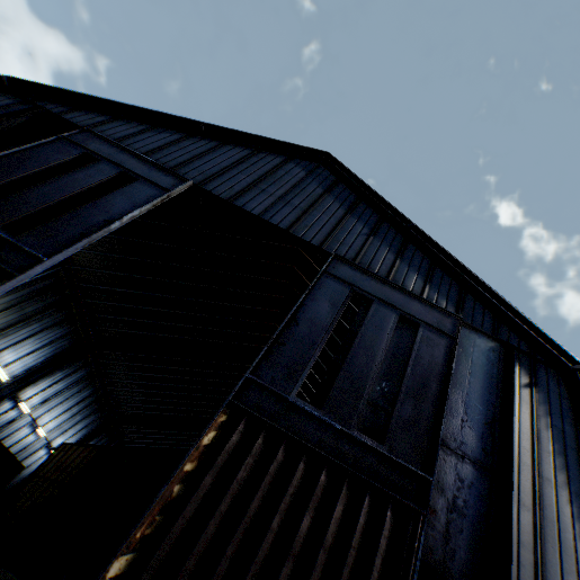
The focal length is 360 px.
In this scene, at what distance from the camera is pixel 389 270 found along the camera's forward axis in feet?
40.2

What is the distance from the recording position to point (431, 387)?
29.6 ft

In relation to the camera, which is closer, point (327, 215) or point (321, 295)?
point (321, 295)

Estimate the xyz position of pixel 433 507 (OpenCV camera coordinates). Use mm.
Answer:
(2977, 4473, 7170)

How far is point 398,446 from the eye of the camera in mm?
7767

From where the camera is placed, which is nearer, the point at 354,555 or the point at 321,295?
the point at 354,555

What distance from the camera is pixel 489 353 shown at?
10.5 meters

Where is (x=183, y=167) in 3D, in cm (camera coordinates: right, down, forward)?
(-391, -459, 1387)

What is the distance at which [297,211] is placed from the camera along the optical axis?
13.5m

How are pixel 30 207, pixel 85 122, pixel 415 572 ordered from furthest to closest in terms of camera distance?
pixel 85 122 → pixel 30 207 → pixel 415 572

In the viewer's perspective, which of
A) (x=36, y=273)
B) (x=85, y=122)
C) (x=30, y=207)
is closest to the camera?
(x=36, y=273)

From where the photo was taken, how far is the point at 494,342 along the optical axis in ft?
35.6

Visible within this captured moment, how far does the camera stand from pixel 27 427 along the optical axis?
2802 cm

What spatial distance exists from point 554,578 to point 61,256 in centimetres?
1307

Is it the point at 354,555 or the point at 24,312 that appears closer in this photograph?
the point at 354,555

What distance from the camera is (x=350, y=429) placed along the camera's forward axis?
782 cm

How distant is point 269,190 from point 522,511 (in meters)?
12.4

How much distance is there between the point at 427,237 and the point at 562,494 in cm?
900

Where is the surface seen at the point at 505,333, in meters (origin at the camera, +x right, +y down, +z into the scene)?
(7.09, 1.43, 11.28)

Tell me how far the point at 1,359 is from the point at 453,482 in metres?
25.5

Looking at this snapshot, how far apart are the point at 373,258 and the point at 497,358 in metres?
5.05

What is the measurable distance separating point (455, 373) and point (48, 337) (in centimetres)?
2476

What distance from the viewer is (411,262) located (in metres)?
12.8
